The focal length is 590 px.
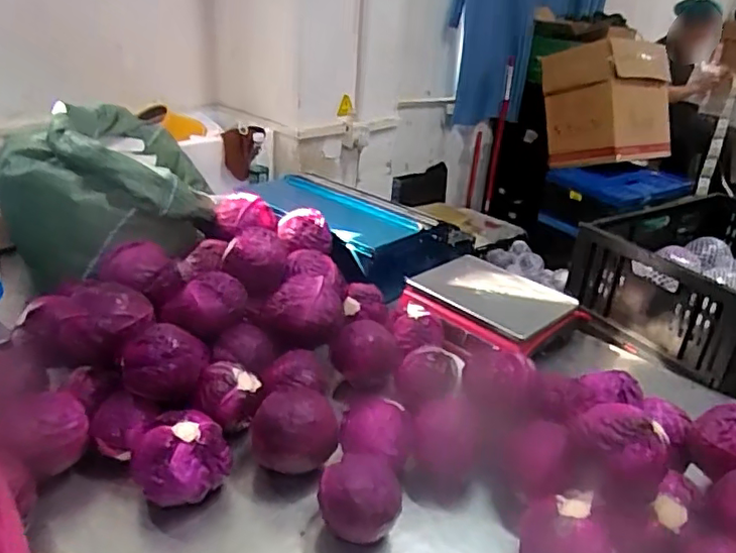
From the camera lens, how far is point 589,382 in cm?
87.6

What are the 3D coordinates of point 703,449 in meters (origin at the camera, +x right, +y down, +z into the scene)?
(0.474, 0.244, 0.839)

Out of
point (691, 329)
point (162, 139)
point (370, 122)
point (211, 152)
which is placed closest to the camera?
point (691, 329)

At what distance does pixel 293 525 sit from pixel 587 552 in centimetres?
37.3

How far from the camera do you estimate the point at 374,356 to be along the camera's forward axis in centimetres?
107.1

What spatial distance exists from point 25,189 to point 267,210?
1.643 feet

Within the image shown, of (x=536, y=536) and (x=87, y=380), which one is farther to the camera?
(x=87, y=380)

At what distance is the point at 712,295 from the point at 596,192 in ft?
5.396

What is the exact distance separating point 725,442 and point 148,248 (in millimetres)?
976

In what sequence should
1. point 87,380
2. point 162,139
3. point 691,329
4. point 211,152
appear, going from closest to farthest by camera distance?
point 87,380 < point 691,329 < point 162,139 < point 211,152

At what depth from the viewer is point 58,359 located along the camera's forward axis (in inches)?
40.33

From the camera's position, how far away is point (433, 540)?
2.646ft

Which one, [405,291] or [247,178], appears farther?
[247,178]

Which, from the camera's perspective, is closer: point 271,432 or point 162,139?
point 271,432

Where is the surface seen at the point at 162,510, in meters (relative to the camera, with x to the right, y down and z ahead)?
(-0.286, 0.326, 0.829)

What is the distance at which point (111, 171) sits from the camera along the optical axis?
1190 mm

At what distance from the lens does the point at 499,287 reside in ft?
4.229

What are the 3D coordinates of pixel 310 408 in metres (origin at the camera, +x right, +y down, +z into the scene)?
(-0.085, 0.194, 0.875)

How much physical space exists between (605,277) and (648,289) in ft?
0.315

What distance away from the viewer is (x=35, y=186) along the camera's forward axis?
1236 mm

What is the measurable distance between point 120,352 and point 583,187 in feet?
7.679

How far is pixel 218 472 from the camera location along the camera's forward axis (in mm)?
814

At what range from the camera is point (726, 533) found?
0.729m
